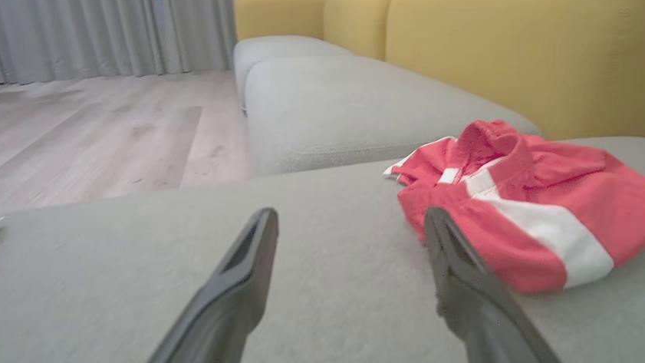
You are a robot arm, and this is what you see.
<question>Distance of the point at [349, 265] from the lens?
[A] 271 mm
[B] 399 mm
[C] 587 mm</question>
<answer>A</answer>
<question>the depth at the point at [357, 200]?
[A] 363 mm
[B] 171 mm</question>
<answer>A</answer>
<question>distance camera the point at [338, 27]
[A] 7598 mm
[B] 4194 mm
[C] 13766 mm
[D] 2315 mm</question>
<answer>D</answer>
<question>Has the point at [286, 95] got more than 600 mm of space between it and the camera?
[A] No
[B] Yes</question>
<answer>B</answer>
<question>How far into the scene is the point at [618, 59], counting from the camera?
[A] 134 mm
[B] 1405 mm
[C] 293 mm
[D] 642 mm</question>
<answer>D</answer>
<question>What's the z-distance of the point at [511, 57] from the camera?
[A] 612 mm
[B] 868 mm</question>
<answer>B</answer>
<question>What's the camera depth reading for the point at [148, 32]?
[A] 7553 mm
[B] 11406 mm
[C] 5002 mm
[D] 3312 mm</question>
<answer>D</answer>
